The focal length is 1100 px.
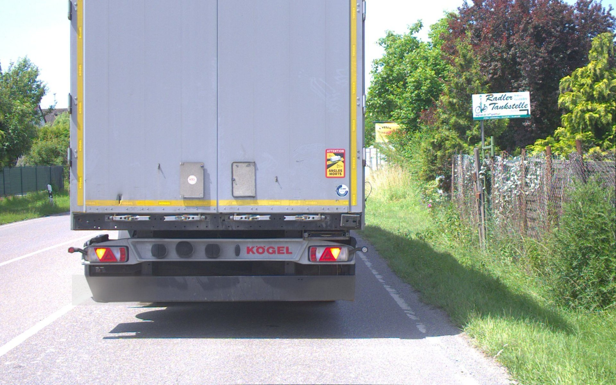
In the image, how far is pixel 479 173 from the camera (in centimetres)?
2065

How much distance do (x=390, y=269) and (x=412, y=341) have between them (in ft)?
22.0

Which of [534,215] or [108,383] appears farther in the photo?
[534,215]

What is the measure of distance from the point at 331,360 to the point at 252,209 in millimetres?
1463

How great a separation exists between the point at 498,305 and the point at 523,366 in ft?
10.8

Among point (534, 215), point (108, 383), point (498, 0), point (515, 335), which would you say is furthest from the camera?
point (498, 0)

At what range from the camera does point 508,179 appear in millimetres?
17588

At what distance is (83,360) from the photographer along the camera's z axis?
872 centimetres

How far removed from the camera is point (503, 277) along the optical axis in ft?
48.5

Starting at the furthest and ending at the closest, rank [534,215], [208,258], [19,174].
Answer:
[19,174] → [534,215] → [208,258]

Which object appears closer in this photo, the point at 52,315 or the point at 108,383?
the point at 108,383

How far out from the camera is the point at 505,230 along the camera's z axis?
682 inches

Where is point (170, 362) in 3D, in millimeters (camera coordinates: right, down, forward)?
(-1071, 1364, 8687)

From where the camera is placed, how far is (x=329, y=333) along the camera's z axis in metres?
9.91

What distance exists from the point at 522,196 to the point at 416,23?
42.9 metres

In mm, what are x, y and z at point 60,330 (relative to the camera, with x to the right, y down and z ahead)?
(-2263, 1297, 10130)

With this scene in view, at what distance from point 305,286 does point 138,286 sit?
1.45 metres

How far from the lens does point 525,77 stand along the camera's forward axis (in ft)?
114

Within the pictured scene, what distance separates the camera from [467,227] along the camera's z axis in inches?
823

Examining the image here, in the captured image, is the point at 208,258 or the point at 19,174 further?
the point at 19,174

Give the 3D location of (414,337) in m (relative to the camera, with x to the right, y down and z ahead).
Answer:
(0.99, 1.35, 9.96)

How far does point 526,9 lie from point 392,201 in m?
8.75

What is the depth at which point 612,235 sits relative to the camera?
11.4 meters
